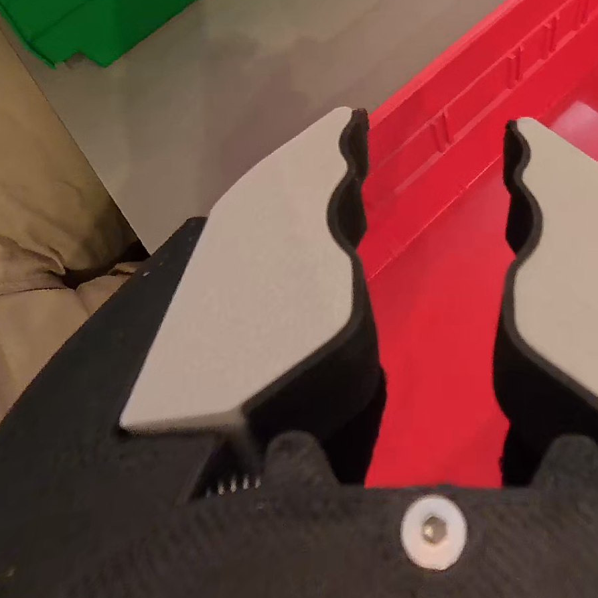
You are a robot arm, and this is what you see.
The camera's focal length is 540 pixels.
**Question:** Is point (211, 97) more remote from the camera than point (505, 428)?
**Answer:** Yes.

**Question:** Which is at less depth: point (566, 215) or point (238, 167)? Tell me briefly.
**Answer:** Point (566, 215) is the nearer one.

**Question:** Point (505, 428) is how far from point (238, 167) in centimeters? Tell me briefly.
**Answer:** About 20 cm.

